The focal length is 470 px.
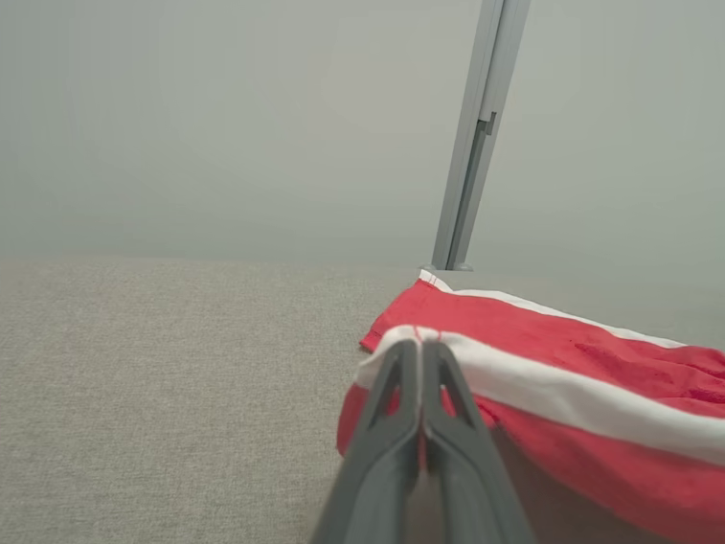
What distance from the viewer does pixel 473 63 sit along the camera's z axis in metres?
0.710

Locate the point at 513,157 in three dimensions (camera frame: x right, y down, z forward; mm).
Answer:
(253, -191, 779)

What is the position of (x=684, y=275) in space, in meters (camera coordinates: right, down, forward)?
(0.673, 0.002, 0.903)

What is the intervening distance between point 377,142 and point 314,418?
0.538 meters

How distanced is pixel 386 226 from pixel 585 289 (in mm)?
373

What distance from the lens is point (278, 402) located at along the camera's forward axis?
0.293 meters

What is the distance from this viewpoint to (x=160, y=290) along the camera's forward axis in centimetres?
41.5

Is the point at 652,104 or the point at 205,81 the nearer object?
the point at 205,81

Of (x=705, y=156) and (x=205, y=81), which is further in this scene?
(x=705, y=156)

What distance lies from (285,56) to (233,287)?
1.279ft

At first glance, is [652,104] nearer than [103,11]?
No

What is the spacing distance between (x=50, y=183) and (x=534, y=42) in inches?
28.30

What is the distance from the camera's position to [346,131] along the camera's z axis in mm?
727

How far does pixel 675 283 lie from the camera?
912 millimetres

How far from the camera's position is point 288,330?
1.206 feet

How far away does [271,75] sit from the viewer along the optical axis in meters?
0.687

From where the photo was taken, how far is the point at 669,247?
34.66 inches

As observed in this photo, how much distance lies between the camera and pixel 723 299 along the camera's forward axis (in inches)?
21.33

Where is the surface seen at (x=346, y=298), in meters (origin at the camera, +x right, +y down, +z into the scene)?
(-0.013, 0.024, 0.428)

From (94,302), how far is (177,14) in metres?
0.428

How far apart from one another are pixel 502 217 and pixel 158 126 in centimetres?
54.3

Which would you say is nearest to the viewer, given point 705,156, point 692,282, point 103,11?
point 103,11

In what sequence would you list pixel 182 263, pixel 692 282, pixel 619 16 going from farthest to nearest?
pixel 692 282 > pixel 619 16 > pixel 182 263
